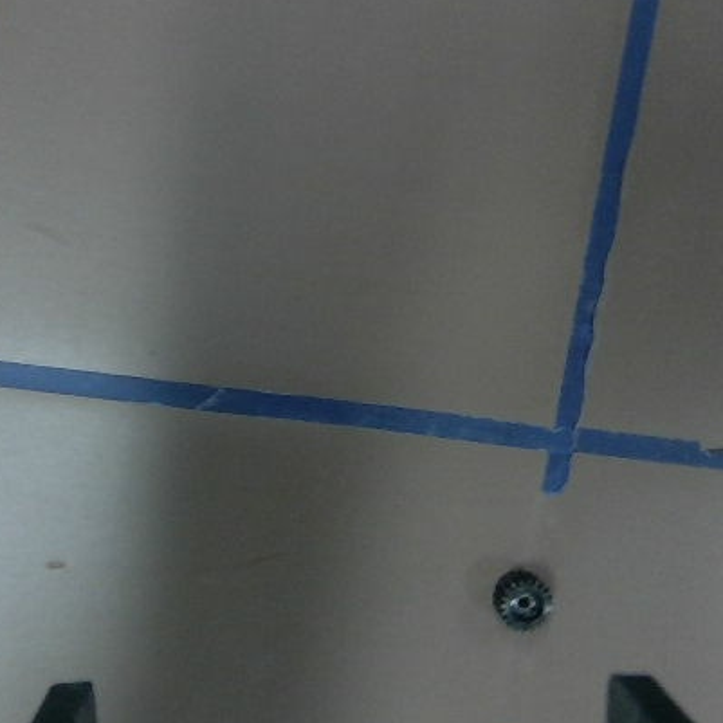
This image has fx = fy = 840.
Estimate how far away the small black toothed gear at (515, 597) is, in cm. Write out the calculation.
True size ≈ 2.4 cm
Opposite edges: (494, 587), (549, 614)
Size in pixels = √((549 − 494)² + (614 − 587)²) = 61 px
Distance from the camera = focal length × true size / size in pixels = 840 × 2.4 / 61 = 33.0 cm
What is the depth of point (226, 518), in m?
0.33
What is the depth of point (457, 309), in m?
0.32
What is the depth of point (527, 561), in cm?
33.5
